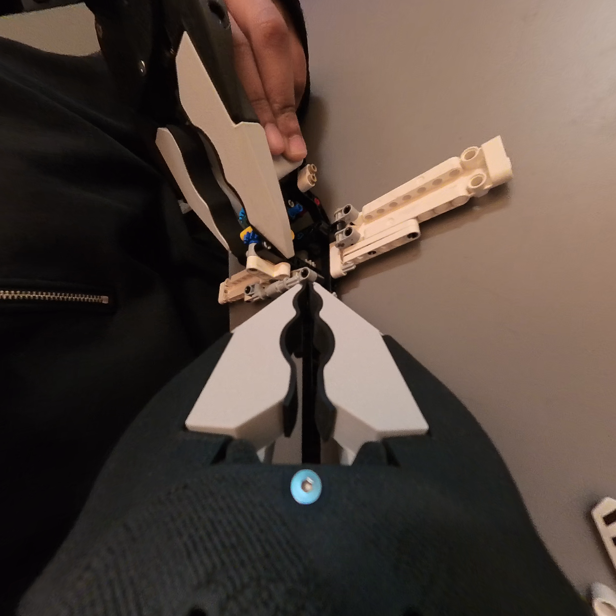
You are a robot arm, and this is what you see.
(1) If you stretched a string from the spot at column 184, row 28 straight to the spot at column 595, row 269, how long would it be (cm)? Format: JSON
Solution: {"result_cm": 19.1}
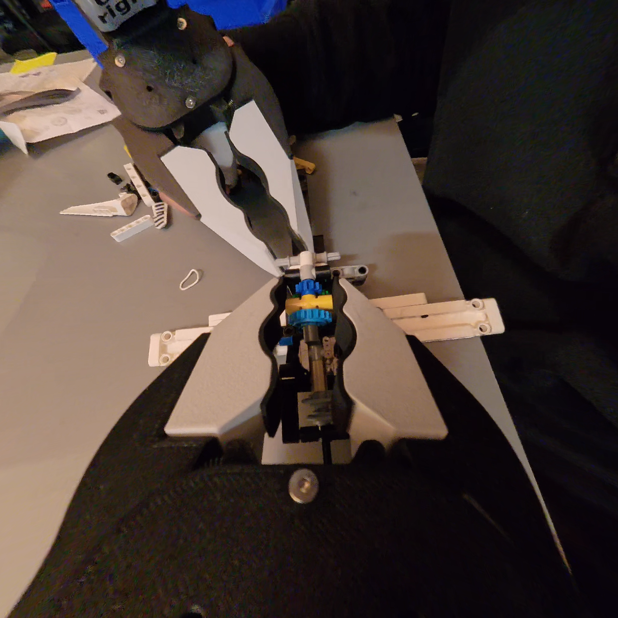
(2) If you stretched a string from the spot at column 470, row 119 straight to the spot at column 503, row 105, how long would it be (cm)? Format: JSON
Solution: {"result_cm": 2.8}
